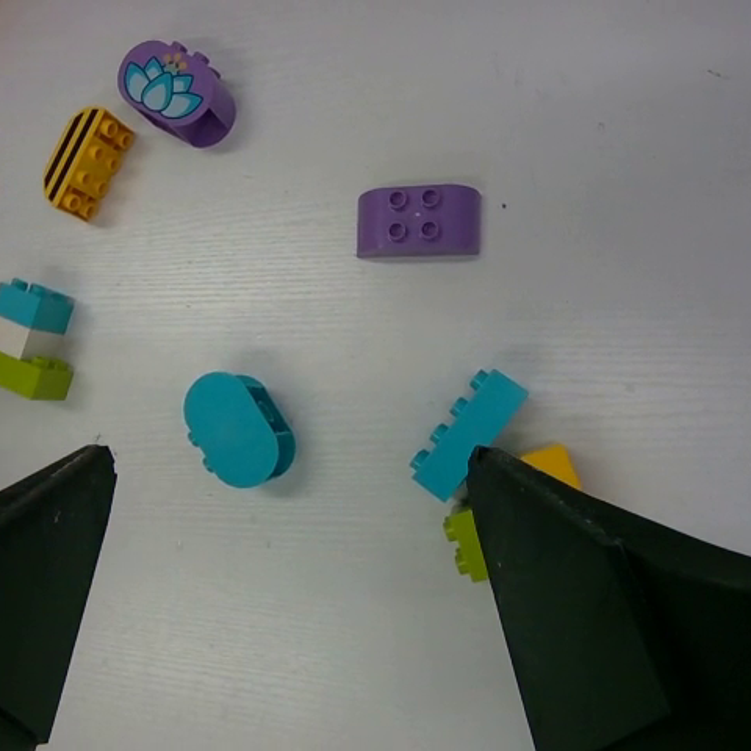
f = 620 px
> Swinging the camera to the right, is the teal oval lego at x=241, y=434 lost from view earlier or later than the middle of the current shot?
Earlier.
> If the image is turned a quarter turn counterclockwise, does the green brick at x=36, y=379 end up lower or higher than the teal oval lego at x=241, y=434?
Lower.
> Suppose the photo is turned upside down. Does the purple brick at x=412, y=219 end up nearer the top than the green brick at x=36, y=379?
No.
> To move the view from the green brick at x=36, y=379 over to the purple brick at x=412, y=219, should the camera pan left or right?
Right.
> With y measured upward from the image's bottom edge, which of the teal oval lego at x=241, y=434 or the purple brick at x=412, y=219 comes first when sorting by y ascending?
The teal oval lego.
